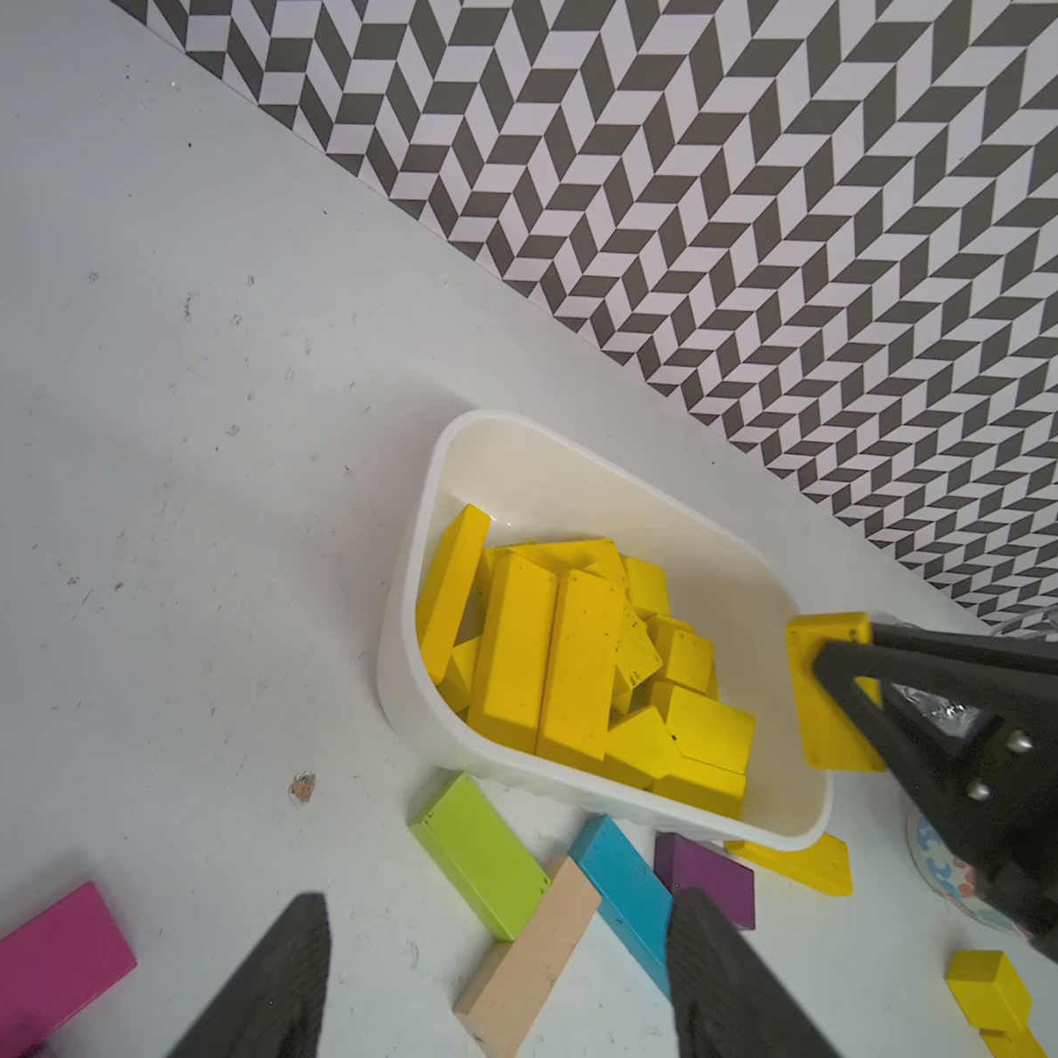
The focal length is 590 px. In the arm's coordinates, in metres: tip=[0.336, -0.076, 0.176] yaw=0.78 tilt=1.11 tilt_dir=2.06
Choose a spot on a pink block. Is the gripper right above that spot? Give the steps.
Pink block: pixel (3, 970)
Where the gripper would land: (244, 931)
Error right in the image: about -0.069 m
Error up in the image: about -0.010 m
Image right, in the arm's axes = (cos(yaw), sin(yaw)) = (cos(0.78), sin(0.78)) = (0.711, 0.703)
Image up, in the arm's axes = (-sin(yaw), cos(yaw)) = (-0.703, 0.711)
Move = error right * image right + error up * image up = -0.069 * (0.711, 0.703) + (-0.010) * (-0.703, 0.711) = (-0.042, -0.056) m
Goal = tip + move = (0.336, -0.076) + (-0.042, -0.056) = (0.294, -0.132) m
Length of the move = sqrt((-0.042)^2 + (-0.056)^2) = 0.070 m
Lined up (within 0.02 m)? 0.070 >= 0.02, so no
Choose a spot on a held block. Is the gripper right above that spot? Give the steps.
Held block: pixel (819, 727)
Where the gripper would land: (244, 931)
Error right in the image: about 0.193 m
Error up in the image: about 0.069 m
Image right, in the arm's axes = (cos(yaw), sin(yaw)) = (cos(0.78), sin(0.78)) = (0.711, 0.703)
Image up, in the arm's axes = (-sin(yaw), cos(yaw)) = (-0.703, 0.711)
Move = error right * image right + error up * image up = 0.193 * (0.711, 0.703) + 0.069 * (-0.703, 0.711) = (0.089, 0.185) m
Goal = tip + move = (0.336, -0.076) + (0.089, 0.185) = (0.425, 0.109) m
Length of the move = sqrt(0.089^2 + 0.185^2) = 0.205 m
Lined up (within 0.02 m)? 0.205 >= 0.02, so no
